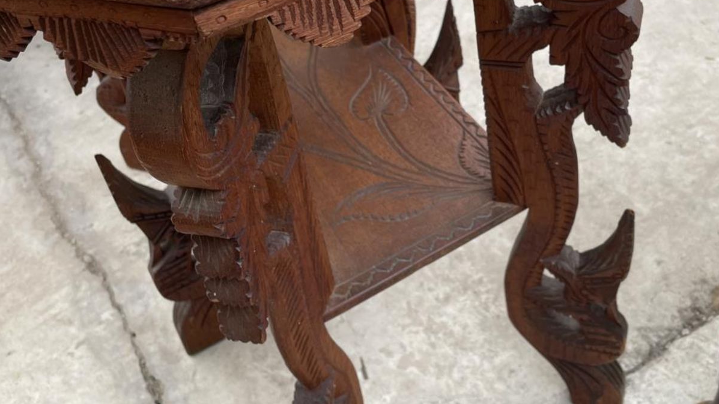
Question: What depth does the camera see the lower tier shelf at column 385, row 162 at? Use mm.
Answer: It's about 1724 mm away.

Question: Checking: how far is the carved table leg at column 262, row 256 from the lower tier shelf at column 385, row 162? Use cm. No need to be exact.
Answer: Best guess: 39 cm.

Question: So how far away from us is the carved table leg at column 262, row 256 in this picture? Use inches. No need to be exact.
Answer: Looks like 53 in.

